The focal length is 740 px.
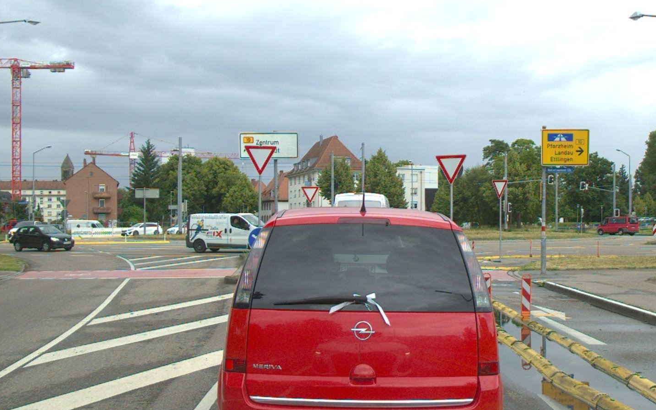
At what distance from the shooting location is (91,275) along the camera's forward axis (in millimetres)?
24793

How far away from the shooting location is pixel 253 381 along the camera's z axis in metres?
3.91

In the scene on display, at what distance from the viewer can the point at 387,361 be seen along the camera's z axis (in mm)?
3844

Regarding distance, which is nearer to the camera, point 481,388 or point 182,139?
point 481,388

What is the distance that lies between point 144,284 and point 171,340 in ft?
34.2

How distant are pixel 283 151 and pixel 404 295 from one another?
771 inches

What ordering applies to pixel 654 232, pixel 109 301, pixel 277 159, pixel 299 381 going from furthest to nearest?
1. pixel 654 232
2. pixel 277 159
3. pixel 109 301
4. pixel 299 381

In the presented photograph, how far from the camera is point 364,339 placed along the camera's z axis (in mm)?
3869

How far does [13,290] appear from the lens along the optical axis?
19193mm

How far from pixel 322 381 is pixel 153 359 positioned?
509 cm

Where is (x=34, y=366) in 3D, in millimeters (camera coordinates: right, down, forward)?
(-3316, 1736, 8543)

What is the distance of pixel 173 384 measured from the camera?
280 inches

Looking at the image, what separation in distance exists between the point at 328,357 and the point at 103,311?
10.6 m

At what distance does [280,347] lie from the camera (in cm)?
391

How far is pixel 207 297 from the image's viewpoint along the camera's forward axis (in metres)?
15.6

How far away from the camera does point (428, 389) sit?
3.85 m

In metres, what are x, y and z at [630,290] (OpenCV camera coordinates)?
(6.69, 1.81, 16.04)

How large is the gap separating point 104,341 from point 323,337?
7.00m

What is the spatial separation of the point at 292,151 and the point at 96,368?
15.7 m

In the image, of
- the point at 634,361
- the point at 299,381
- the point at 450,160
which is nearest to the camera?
the point at 299,381

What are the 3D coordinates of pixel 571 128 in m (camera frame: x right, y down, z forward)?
(7.71, -2.31, 23.12)

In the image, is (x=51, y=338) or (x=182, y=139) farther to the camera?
(x=182, y=139)

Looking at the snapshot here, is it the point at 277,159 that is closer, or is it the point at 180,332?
the point at 180,332
